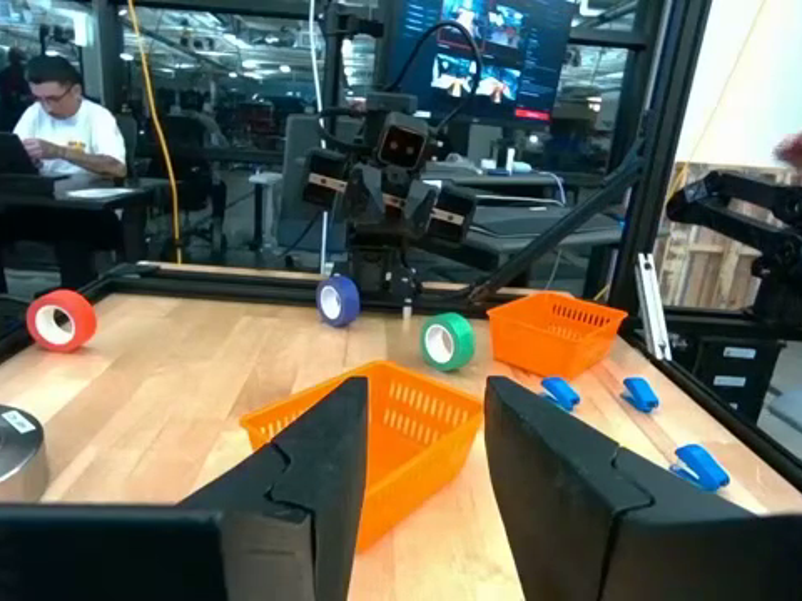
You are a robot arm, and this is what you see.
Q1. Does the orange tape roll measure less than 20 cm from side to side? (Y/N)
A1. Y.

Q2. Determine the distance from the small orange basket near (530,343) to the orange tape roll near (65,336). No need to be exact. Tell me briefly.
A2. Close to 49 cm.

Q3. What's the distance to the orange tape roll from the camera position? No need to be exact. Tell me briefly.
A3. The orange tape roll sits about 56 cm away.

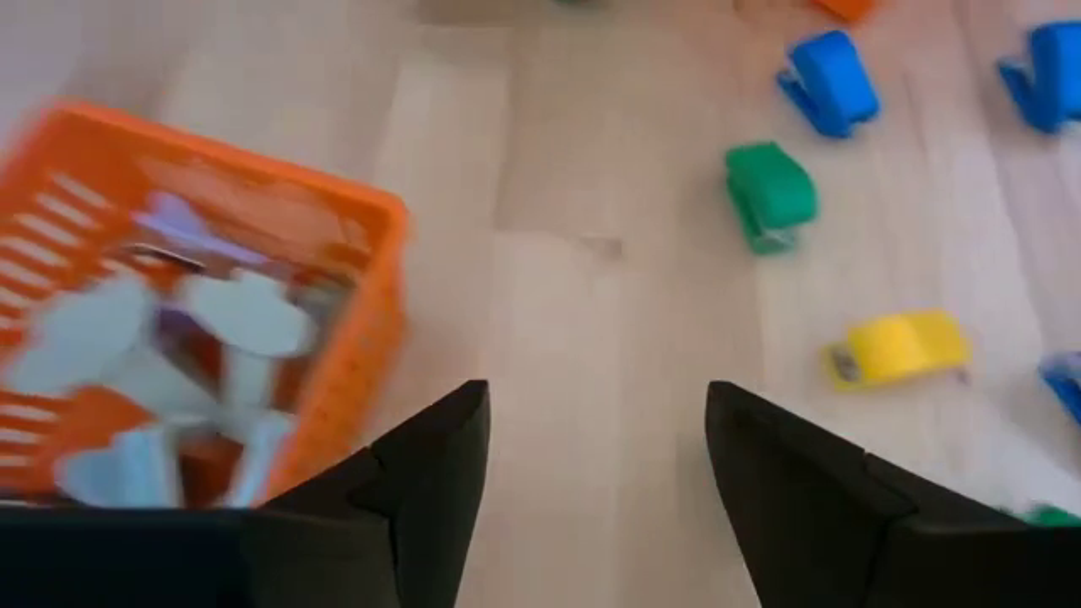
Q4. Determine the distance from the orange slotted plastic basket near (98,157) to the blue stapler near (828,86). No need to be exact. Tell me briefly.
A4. Close to 24 cm.

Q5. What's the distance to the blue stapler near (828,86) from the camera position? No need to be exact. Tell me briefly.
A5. The blue stapler near (828,86) sits about 20 cm away.

